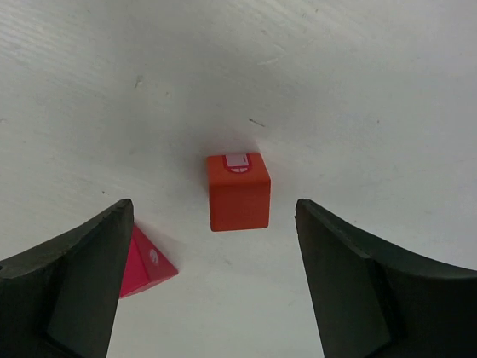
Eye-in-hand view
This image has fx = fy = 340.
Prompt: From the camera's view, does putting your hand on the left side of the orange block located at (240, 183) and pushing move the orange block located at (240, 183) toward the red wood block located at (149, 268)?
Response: no

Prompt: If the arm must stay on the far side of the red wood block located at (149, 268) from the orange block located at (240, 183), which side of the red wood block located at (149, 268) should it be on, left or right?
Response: left

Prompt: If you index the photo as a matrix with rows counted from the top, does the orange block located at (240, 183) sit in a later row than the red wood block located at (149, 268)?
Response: no

